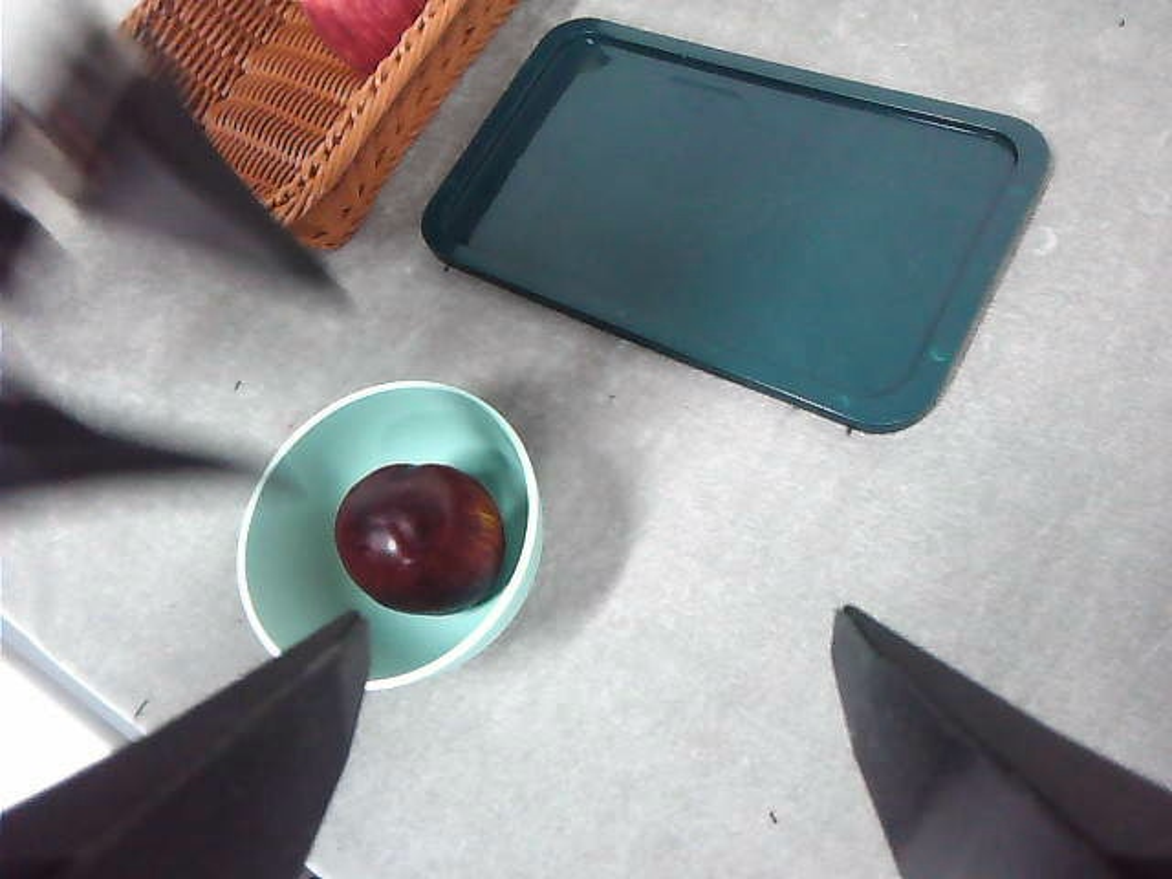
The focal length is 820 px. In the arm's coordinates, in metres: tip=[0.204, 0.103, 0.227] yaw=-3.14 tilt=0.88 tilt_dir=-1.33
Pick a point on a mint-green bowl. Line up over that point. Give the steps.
Mint-green bowl: at (400, 422)
Going straight down, the gripper lands at: (753, 771)
Gap right in the picture ≈ -0.136 m
Gap up in the picture ≈ 0.137 m
Picture right, in the arm's axes = (cos(yaw), sin(yaw)) = (cos(-3.14), sin(-3.14)) = (-1.000, -0.002)
Picture up, in the arm's axes = (-sin(yaw), cos(yaw)) = (0.002, -1.000)
Move = gap right · picture right + gap up · picture up = -0.136 · (-1.000, -0.002) + 0.137 · (0.002, -1.000) = (0.136, -0.137) m
New position = tip + move = (0.204, 0.103) + (0.136, -0.137) = (0.340, -0.034) m
Distance to move = √(0.136² + (-0.137)²) = 0.193 m
Already lined up (within 0.02 m)? 0.193 ≥ 0.02, so no
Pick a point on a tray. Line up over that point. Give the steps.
Tray: at (792, 229)
Going straight down, the gripper lands at: (753, 771)
Gap right in the picture ≈ 0.037 m
Gap up in the picture ≈ 0.232 m
Picture right, in the arm's axes = (cos(yaw), sin(yaw)) = (cos(-3.14), sin(-3.14)) = (-1.000, -0.002)
Picture up, in the arm's axes = (-sin(yaw), cos(yaw)) = (0.002, -1.000)
Move = gap right · picture right + gap up · picture up = 0.037 · (-1.000, -0.002) + 0.232 · (0.002, -1.000) = (-0.037, -0.232) m
New position = tip + move = (0.204, 0.103) + (-0.037, -0.232) = (0.167, -0.129) m
Distance to move = √((-0.037)² + (-0.232)²) = 0.235 m
Already lined up (within 0.02 m)? 0.235 ≥ 0.02, so no
